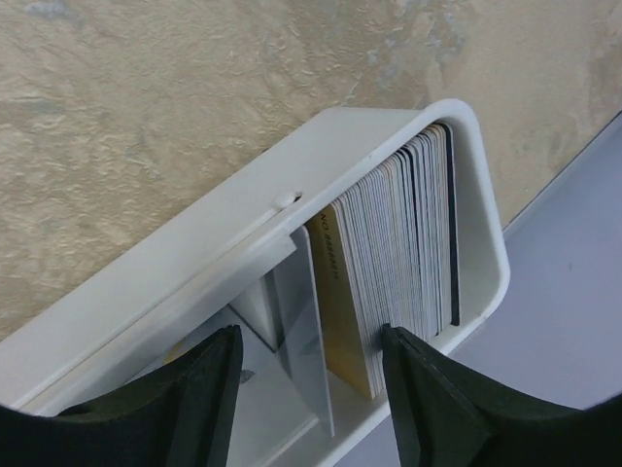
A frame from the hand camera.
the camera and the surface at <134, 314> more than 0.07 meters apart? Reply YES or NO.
YES.
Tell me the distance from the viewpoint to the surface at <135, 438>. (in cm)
6.4 centimeters.
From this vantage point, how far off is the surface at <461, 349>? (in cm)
28.2 centimeters.
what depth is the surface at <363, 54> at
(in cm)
17.2 centimeters.
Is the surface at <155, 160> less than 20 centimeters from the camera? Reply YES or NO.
YES.
